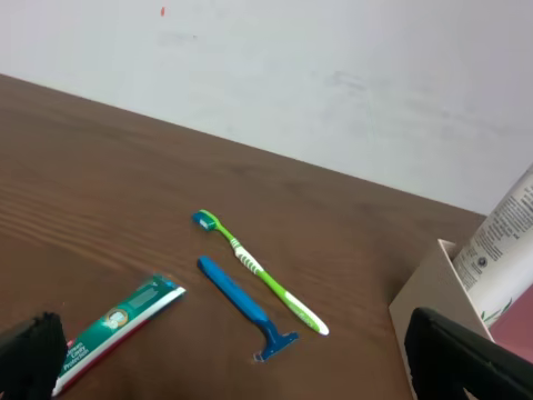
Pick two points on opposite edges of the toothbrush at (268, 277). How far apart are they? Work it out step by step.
Real size ≈ 18.2 cm
Edges: (197, 212), (328, 332)
Size in pixels = sqrt((328 - 197)^2 + (332 - 212)^2) = 178 px
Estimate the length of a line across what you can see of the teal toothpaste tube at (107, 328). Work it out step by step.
Real size ≈ 2.0 cm
Edges: (100, 319), (118, 341)
Size in pixels = sqrt((118 - 100)^2 + (341 - 319)^2) = 28 px
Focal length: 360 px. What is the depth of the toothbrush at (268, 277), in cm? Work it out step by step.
Depth = focal length * real size / size in pixels = 360 * 18.2 / 178 = 36.8 cm
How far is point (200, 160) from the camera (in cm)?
53.4
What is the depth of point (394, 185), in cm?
61.5
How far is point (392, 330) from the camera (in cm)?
34.0
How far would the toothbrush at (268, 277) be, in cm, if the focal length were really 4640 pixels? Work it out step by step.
Depth = focal length * real size / size in pixels = 4640 * 18.2 / 178 = 474.4 cm
